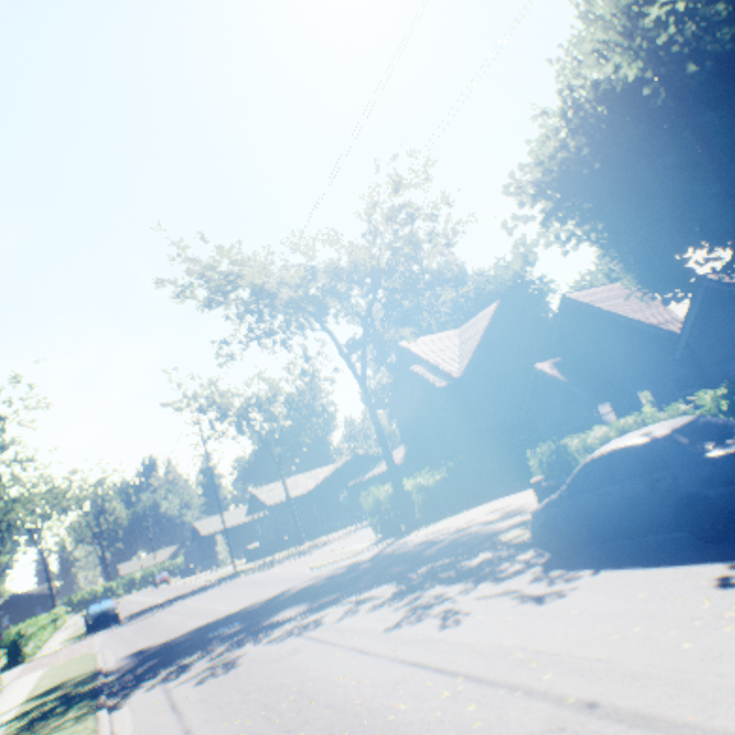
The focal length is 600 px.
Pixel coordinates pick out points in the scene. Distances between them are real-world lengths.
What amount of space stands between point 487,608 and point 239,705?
156 inches

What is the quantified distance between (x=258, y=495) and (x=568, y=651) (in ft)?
203

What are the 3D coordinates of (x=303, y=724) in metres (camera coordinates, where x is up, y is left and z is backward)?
(-4.10, 0.75, -7.69)

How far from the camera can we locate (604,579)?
9.17 meters

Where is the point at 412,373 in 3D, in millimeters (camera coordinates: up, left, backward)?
(-84, -3007, -40226)

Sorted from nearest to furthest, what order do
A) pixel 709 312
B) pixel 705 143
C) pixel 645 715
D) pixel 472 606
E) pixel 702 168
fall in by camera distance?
pixel 645 715
pixel 705 143
pixel 472 606
pixel 702 168
pixel 709 312

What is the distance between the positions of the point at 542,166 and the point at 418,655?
948 centimetres

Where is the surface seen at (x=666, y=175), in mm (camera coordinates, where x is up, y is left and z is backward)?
(3833, -5904, -11471)

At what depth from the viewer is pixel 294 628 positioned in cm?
1453

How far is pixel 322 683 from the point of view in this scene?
9.18 m

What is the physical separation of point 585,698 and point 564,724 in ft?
1.43

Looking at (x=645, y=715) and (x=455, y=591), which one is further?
(x=455, y=591)

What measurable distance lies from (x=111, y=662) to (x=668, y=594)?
1909cm

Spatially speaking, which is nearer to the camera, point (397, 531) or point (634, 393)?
point (634, 393)

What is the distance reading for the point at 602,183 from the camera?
12.8 m

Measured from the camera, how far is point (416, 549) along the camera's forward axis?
68.3 ft

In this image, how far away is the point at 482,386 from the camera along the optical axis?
1527 inches

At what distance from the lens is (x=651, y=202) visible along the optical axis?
1201cm

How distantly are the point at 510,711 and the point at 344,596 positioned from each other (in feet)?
36.2

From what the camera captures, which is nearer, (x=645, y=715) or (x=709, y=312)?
(x=645, y=715)

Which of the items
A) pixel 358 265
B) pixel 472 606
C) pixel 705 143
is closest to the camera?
pixel 705 143

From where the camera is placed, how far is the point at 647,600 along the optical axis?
24.9 feet

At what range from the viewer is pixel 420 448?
43487 mm
